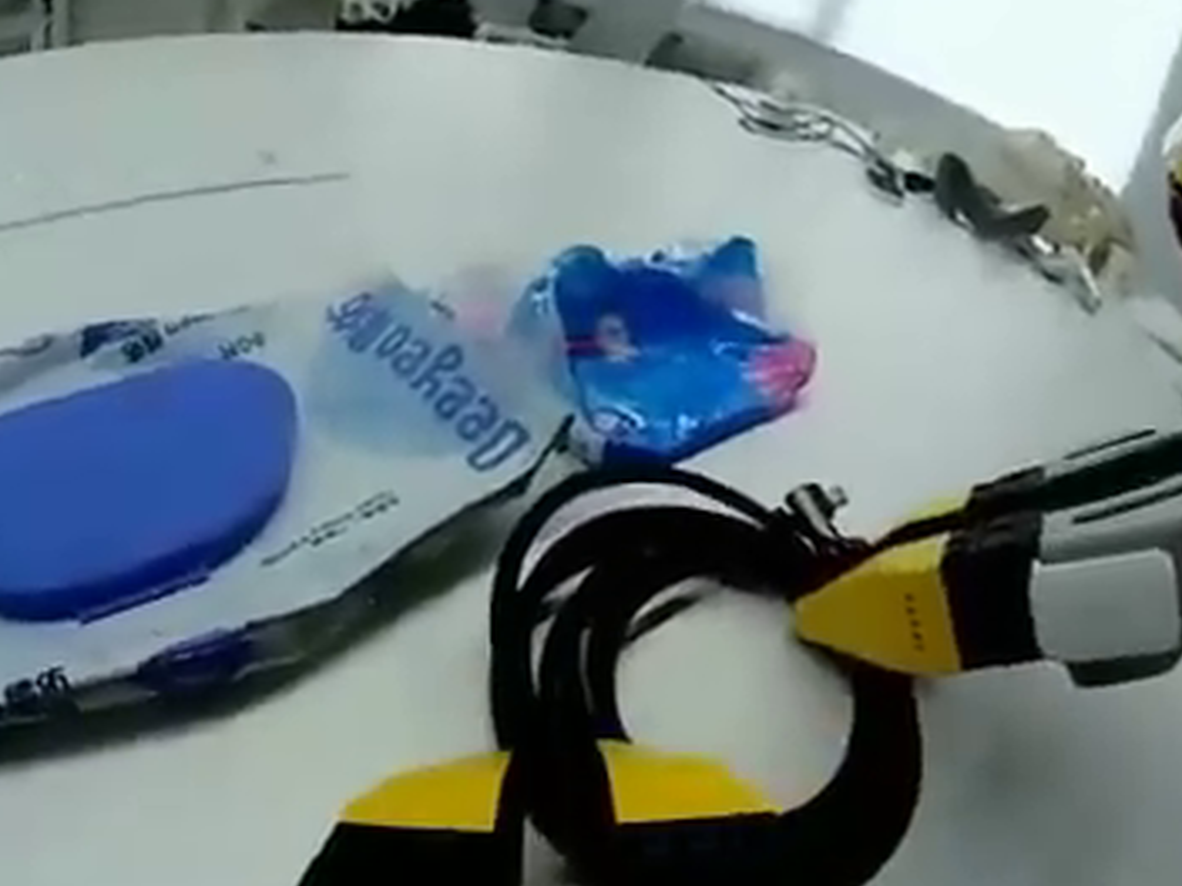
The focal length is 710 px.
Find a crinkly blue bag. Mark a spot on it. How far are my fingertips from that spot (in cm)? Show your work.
Where the fingertips would meet: at (518, 725), depth ~ 12.4 cm
Crinkly blue bag: at (673, 360), depth ~ 25.6 cm
Ahead = object depth - fingertip depth = 25.6 - 12.4 = 13.2 cm
Right of the fingertips ~ 5.4 cm
Down from the fingertips ~ -8.4 cm
Total distance = sqrt(ahead**2 + right**2 + down**2) = sqrt(13.2**2 + 5.4**2 + (-8.4)**2) = 16.6 cm
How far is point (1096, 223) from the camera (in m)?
0.970
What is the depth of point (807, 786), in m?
0.140
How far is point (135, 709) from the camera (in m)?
0.119
